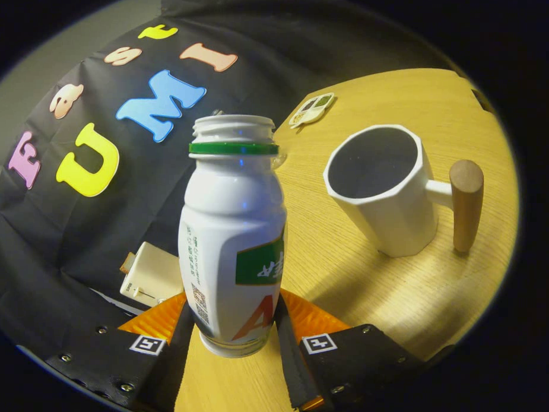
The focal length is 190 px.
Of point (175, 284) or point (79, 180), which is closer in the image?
point (175, 284)

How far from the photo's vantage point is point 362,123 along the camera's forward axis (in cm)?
35.4

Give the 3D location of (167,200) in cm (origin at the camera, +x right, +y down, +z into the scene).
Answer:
(-40.9, -2.7, 67.1)

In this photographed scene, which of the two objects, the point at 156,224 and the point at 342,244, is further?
the point at 156,224

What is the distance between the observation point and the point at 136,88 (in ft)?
1.738

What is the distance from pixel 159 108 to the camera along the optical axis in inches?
23.70

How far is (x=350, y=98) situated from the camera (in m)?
0.455

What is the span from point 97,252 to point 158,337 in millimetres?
850

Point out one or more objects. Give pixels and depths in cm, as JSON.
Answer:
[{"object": "bottle", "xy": [232, 231], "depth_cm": 7.3}, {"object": "table", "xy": [387, 291], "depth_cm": 15.7}, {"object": "cup", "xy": [381, 184], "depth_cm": 17.2}]

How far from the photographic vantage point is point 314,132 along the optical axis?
0.488 metres

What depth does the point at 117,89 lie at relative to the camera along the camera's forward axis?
1.600ft

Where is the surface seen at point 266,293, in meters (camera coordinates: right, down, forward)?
(-0.002, 0.051, 0.090)

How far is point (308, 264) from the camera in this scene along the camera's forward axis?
25.1 cm

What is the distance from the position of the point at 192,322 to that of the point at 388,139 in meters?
0.220

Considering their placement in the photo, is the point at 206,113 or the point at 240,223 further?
the point at 206,113

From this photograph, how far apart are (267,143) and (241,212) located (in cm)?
3.5

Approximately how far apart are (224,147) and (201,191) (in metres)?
0.022

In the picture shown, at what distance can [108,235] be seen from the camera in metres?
0.567
